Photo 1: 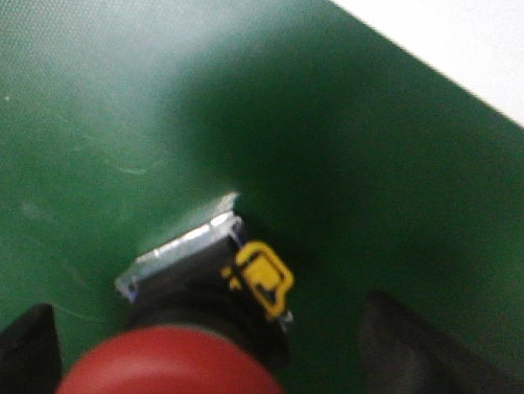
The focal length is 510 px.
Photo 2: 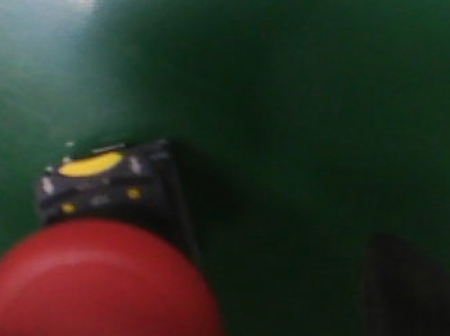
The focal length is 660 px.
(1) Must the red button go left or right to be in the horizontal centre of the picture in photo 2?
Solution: Right
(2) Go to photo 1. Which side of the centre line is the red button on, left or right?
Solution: Left
